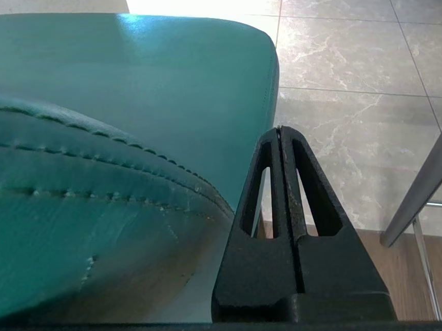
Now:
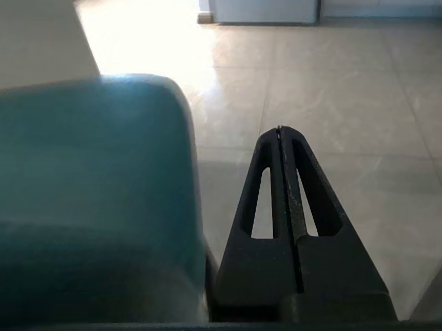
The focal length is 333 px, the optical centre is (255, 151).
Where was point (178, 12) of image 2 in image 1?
out of view
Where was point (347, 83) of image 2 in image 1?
[351, 31]
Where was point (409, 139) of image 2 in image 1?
[407, 80]
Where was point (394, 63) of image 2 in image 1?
[396, 14]
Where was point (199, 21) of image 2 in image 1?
out of view
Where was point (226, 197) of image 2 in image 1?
hidden
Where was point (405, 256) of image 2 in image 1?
[399, 172]
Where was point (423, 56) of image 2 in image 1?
[424, 9]
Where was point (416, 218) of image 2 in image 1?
[410, 144]
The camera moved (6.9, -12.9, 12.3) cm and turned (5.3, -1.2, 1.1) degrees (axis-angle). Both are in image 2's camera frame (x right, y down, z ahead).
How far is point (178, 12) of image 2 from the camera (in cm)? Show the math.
Match in image 1: out of view, so can't triangulate
Estimated depth ≈ 219.7 cm
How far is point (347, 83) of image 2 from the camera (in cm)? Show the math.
Match in image 1: (351, 31)
Lens distortion: small
With the camera's turn undone = (351, 31) rotated by (-5.3, 1.2, -1.1) degrees = (354, 62)
Parallax in y = 62 − 83 = -21 px
Pixels from centre = 62 − 151 = -89 px
Depth = (focal length × move down − pixels from centre × move ahead) / parallax = (333 × (-12.9) − (-89) × 12.3) / (-21) = (-4295.7 − (-1094.7)) / (-21) = -3201 / (-21) = 152.4 cm
